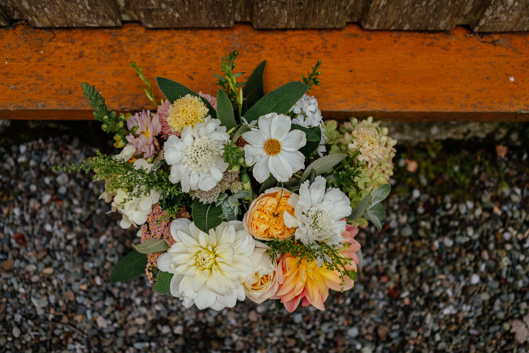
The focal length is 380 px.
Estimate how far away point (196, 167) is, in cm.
32.4
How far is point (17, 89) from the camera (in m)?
0.508
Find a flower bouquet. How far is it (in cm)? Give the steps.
Location: (243, 191)
Edges: (60, 167), (383, 209)
Span in pixels = √((383 − 60)² + (209 − 167)²) = 326 px
Real span ≈ 32.5 cm
Depth = focal length × real span ÷ span in pixels = 380 × 32.5 ÷ 326 = 37.9 cm
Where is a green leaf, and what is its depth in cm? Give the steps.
Location: (277, 100)
Edges: (245, 117), (306, 85)
Span in pixels = √((306 − 245)² + (117 − 85)²) = 69 px
Real span ≈ 7.0 cm
Depth = focal length × real span ÷ span in pixels = 380 × 7.0 ÷ 69 = 38.6 cm
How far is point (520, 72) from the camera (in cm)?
52.9
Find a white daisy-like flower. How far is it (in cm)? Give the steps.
Location: (208, 263)
Edges: (160, 270), (254, 246)
Span in pixels = √((254 − 160)² + (270 − 246)²) = 97 px
Real span ≈ 9.3 cm
Depth = focal length × real span ÷ span in pixels = 380 × 9.3 ÷ 97 = 36.4 cm
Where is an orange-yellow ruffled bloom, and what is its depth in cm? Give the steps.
Location: (313, 277)
Edges: (276, 298), (360, 247)
Span in pixels = √((360 − 276)² + (298 − 247)²) = 98 px
Real span ≈ 10.5 cm
Depth = focal length × real span ÷ span in pixels = 380 × 10.5 ÷ 98 = 40.7 cm
